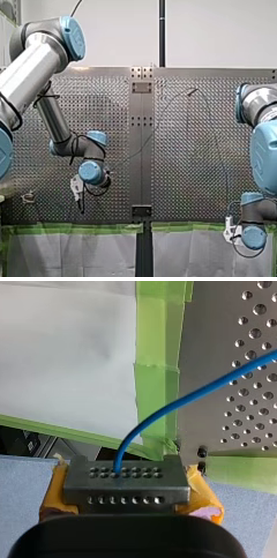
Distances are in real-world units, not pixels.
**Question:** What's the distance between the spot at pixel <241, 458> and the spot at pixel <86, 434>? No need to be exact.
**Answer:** 19 cm

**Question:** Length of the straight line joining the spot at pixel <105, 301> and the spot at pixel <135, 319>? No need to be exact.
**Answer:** 3 cm

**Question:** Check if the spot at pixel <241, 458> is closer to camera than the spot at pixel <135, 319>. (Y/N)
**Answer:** N

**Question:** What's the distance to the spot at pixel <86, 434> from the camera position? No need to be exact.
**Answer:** 45 cm

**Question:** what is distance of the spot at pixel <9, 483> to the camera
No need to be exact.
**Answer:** 48 cm

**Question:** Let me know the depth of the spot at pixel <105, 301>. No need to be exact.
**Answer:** 29 cm

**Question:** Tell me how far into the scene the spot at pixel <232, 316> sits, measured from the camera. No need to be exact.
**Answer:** 27 cm

